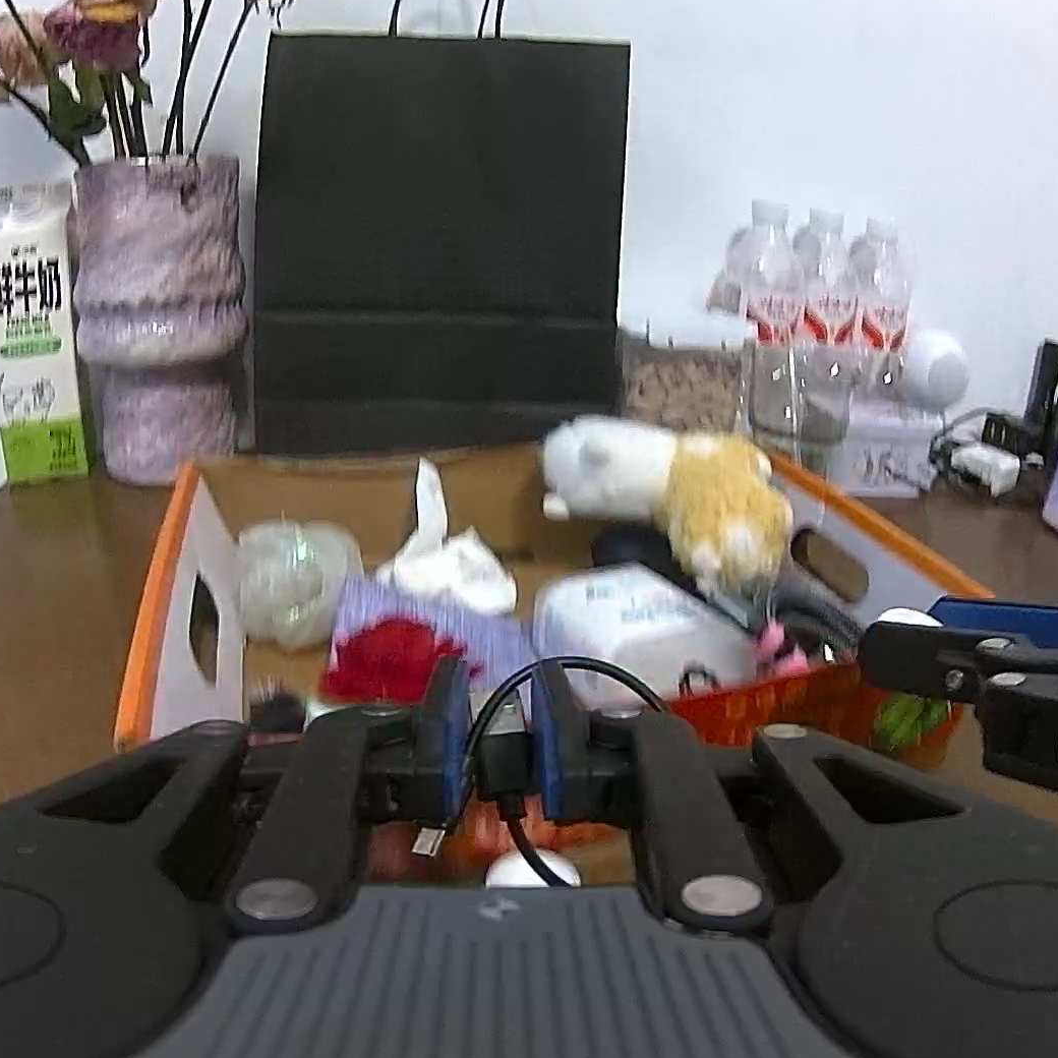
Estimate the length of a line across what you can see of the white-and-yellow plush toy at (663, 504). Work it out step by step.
Actual size ≈ 12.6 cm
Edge pixels: (547, 486), (791, 525)
Size in the image = sqrt((791 - 547)^2 + (525 - 486)^2) = 247 px
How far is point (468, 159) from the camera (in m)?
0.48
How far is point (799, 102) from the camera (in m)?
0.59
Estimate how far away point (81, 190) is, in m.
0.45
